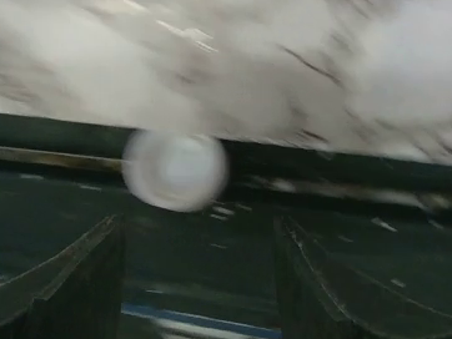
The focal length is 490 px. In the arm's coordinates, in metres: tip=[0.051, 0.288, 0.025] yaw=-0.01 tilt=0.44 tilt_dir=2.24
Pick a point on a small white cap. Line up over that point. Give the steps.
Small white cap: at (176, 172)
Going straight down, the gripper lands at: (214, 199)
Offset right in the image ≈ -0.013 m
Offset up in the image ≈ 0.009 m
Image right, in the arm's axes = (cos(yaw), sin(yaw)) = (cos(-0.01), sin(-0.01)) = (1.000, -0.010)
Image up, in the arm's axes = (-sin(yaw), cos(yaw)) = (0.010, 1.000)
Move = offset right × image right + offset up × image up = -0.013 × (1.000, -0.010) + 0.009 × (0.010, 1.000) = (-0.013, 0.009) m
Goal = tip + move = (0.051, 0.288) + (-0.013, 0.009) = (0.038, 0.297) m
Length of the move = √((-0.013)² + 0.009²) = 0.016 m
Already lined up (within 0.02 m)? 0.016 < 0.02, so yes
